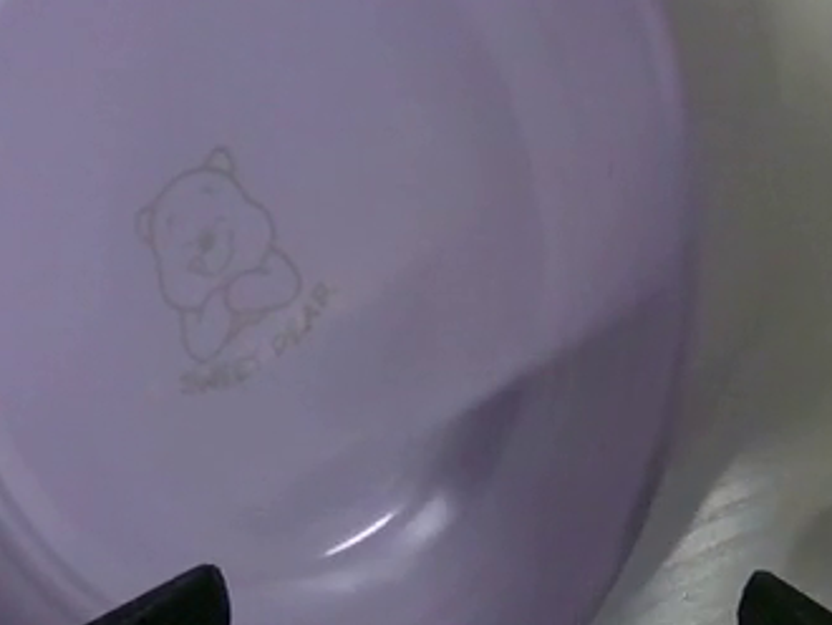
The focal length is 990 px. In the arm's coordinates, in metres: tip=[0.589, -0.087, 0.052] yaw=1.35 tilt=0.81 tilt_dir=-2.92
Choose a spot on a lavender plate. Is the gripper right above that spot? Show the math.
Lavender plate: at (220, 323)
Going straight down, the gripper lands at: (537, 558)
Gap right in the image ≈ -0.066 m
Gap up in the image ≈ 0.038 m
Image right, in the arm's axes = (cos(yaw), sin(yaw)) = (cos(1.35), sin(1.35)) = (0.219, 0.976)
Image up, in the arm's axes = (-sin(yaw), cos(yaw)) = (-0.976, 0.219)
Move = gap right · image right + gap up · image up = -0.066 · (0.219, 0.976) + 0.038 · (-0.976, 0.219) = (-0.052, -0.056) m
New position = tip + move = (0.589, -0.087) + (-0.052, -0.056) = (0.537, -0.143) m
Distance to move = √((-0.052)² + (-0.056)²) = 0.076 m
Lined up (within 0.02 m)? 0.076 ≥ 0.02, so no
